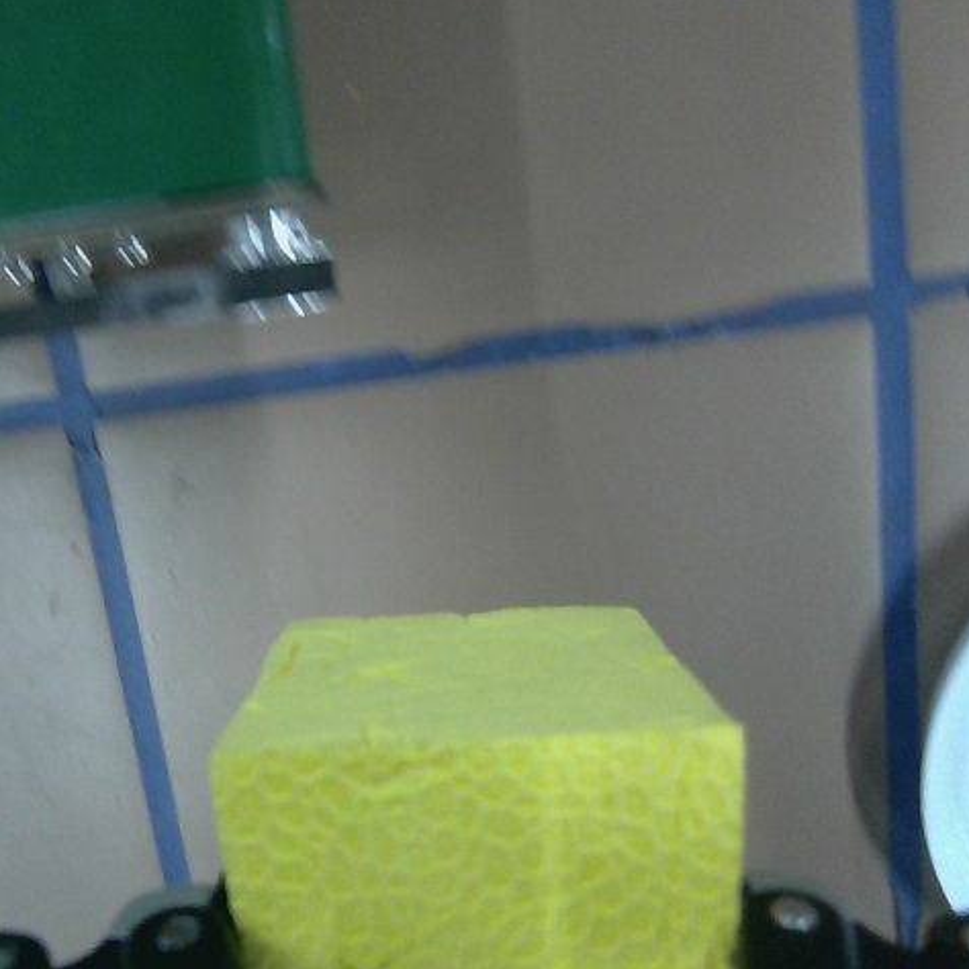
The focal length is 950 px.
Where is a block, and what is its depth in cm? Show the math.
Position in the image: (477, 786)
Edge pixels: (213, 789), (745, 789)
Size in the image = 745 − 213 = 532 px
True size ≈ 6.1 cm
Depth = focal length × true size / size in the image = 950 × 6.1 / 532 = 10.9 cm
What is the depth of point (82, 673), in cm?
32.3
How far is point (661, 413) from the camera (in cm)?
28.0
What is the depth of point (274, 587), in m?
0.31
